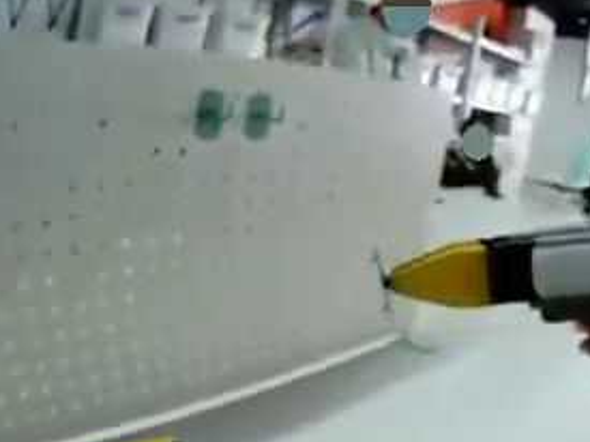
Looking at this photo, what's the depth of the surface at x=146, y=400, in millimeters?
around 443 mm

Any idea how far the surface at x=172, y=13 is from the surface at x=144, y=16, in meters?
around 0.155 m

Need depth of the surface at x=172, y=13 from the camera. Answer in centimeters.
around 209.1 cm

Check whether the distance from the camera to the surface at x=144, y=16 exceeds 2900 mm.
no

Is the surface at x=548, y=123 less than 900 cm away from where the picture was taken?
yes

